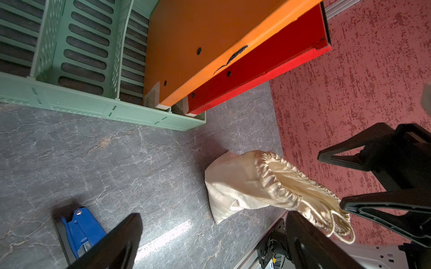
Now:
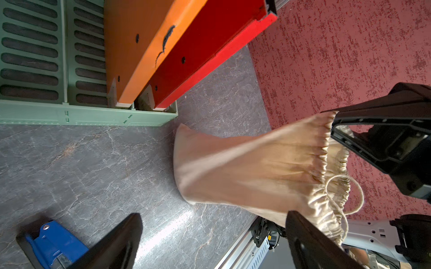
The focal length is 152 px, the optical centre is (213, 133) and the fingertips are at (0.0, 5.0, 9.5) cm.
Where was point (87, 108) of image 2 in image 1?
[133, 106]
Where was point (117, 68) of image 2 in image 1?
[163, 74]
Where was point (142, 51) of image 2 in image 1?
[205, 63]
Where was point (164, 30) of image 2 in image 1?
[237, 48]
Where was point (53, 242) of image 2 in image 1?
[82, 228]
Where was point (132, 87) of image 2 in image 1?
[179, 92]
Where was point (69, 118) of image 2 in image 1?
[112, 113]
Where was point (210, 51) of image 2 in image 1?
[261, 69]
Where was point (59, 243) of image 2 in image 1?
[87, 230]
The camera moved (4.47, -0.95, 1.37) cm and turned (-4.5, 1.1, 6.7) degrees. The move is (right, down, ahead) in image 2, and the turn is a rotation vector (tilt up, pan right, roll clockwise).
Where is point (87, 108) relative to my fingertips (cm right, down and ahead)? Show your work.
Match in image 1: (133, 106)
Lens distortion: small
Corrected for the turn = (133, 106) rotated by (4.5, -1.1, -6.7) degrees = (125, 103)
Shift in x = 125 − 87 = 38 px
Pixels from centre = 125 − 213 = -88 px
Depth = (focal length × move right − pixels from centre × move ahead) / shift = (152 × 4.47 − (-88) × 1.37) / 38 = (679.44 − (-120.56)) / 38 = 800 / 38 = 21.1 cm
Right of the camera ≈ -17.7 cm
Down from the camera ≈ -3.3 cm
Offset = (right, down, depth) − fingertips = (-17.7, -3.3, 21.1) − (0.0, 5.0, 9.5) = (-17.7, -8.3, 11.6) cm
Would closing now pinch that exact spot? no
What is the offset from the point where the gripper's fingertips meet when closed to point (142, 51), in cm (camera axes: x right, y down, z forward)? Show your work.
Match in image 1: (205, 63)
Lens distortion: small
Corrected for the turn = (205, 63) rotated by (4.5, -1.1, -6.7) degrees = (193, 50)
Shift in x = 193 − 142 = 51 px
Pixels from centre = 193 − 213 = -20 px
Depth = (focal length × move right − pixels from centre × move ahead) / shift = (152 × 4.47 − (-20) × 1.37) / 51 = (679.44 − (-27.4)) / 51 = 706.84 / 51 = 13.9 cm
Right of the camera ≈ -6.5 cm
Down from the camera ≈ -7.1 cm
Offset = (right, down, depth) − fingertips = (-6.5, -7.1, 13.9) − (0.0, 5.0, 9.5) = (-6.5, -12.1, 4.4) cm
Would closing now pinch that exact spot? no
